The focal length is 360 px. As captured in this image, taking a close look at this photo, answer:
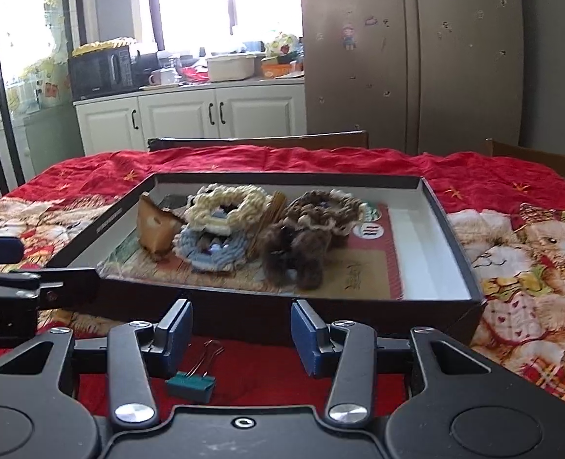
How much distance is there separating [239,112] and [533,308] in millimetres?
1696

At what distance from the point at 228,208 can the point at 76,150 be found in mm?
2186

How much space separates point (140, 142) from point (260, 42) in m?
0.891

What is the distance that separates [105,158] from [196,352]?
0.531m

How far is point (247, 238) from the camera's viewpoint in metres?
0.301

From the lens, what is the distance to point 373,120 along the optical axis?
133.0cm

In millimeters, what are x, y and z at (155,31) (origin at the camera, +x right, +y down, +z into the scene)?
(-789, -1278, 1991)

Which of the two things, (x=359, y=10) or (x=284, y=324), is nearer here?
(x=284, y=324)

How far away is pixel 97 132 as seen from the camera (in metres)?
1.892

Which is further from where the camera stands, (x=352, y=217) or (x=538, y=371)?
(x=352, y=217)

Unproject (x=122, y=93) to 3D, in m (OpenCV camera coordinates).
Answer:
(-0.867, -0.755, 1.770)

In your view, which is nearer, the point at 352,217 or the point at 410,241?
the point at 352,217

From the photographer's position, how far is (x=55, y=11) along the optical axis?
5.428 ft

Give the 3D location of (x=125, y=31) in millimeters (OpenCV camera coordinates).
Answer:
(-984, -1284, 1941)

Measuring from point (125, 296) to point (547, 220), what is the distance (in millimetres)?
444

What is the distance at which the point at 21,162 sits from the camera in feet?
5.352

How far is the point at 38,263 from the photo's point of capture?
0.312m

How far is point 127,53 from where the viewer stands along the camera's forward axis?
1660 mm

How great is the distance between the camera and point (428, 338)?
0.086 metres

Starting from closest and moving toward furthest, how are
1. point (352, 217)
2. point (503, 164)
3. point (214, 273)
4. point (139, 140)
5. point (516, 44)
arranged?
point (352, 217)
point (214, 273)
point (503, 164)
point (516, 44)
point (139, 140)

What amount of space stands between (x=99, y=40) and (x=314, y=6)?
1.643m

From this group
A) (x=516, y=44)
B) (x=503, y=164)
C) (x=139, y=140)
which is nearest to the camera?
(x=503, y=164)

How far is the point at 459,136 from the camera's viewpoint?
50.94 inches
